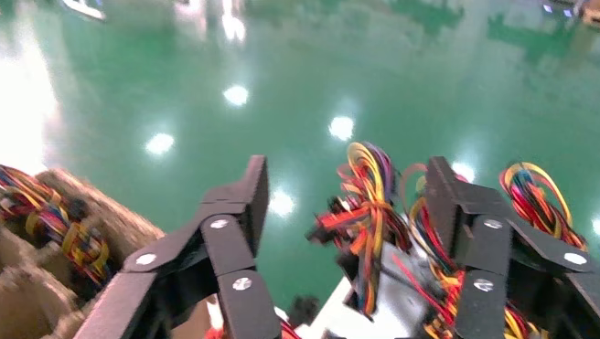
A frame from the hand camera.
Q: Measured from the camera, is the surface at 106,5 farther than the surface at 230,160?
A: Yes.
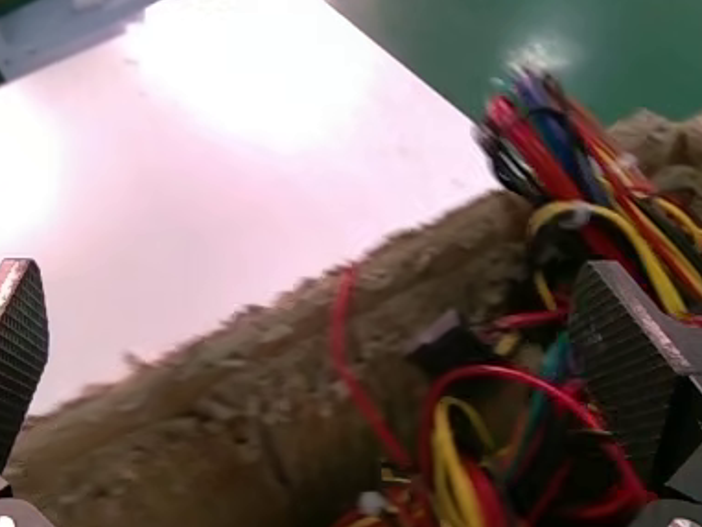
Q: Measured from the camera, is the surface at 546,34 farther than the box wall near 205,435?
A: Yes.
